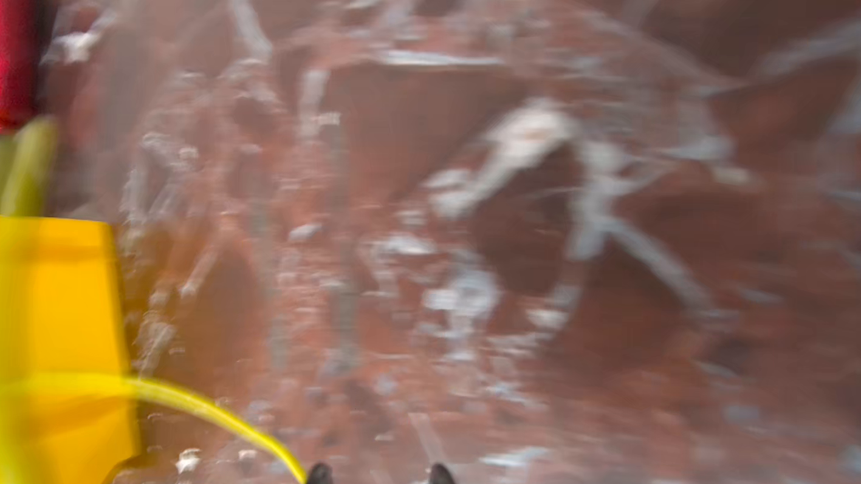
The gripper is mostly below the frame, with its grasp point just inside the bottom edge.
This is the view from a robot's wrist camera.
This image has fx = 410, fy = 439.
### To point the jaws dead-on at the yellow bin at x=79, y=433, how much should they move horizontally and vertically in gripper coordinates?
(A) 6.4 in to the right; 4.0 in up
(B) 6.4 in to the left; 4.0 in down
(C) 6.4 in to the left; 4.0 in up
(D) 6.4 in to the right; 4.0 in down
(B)

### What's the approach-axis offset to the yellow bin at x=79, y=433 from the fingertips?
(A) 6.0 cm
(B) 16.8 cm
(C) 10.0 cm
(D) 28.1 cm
(C)

